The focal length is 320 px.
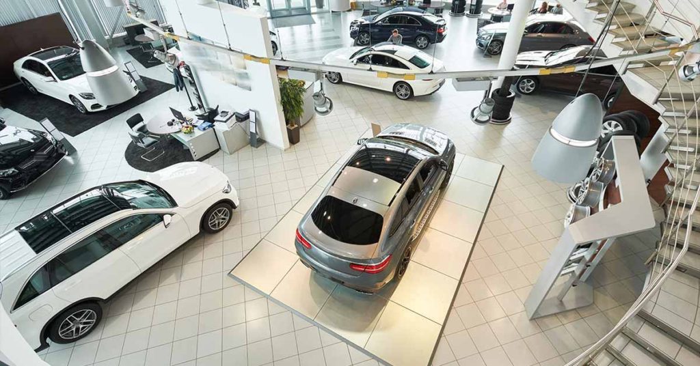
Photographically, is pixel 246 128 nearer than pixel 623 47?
No

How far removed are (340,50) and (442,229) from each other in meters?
6.60

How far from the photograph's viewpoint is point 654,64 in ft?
18.0

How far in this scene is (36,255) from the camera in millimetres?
3846

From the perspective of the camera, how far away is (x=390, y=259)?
4.11m

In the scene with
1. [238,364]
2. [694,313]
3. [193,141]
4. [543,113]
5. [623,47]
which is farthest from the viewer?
[543,113]

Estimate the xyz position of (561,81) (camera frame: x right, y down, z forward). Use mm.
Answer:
(5616, -2695, 8422)

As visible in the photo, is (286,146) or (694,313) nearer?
(694,313)

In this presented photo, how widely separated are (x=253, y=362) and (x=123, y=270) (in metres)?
2.21

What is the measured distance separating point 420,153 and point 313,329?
3.06 meters

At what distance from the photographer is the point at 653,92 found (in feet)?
15.9

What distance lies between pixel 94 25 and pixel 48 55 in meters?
3.52

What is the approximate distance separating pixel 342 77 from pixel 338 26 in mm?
4642

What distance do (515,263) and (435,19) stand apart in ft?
29.4

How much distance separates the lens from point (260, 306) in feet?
14.9

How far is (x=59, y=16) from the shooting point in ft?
34.3

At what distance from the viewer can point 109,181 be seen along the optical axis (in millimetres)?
6781

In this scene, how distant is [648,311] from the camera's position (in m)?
3.15

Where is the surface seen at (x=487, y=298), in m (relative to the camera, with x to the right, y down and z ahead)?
(1.97, 1.65, 4.54)

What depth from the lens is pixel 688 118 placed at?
4488mm

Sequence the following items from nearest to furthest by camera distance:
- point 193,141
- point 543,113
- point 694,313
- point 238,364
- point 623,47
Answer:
point 694,313 < point 238,364 < point 623,47 < point 193,141 < point 543,113

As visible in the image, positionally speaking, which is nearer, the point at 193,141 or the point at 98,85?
the point at 98,85

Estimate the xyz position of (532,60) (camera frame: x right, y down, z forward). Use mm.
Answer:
(4854, -3257, 8422)
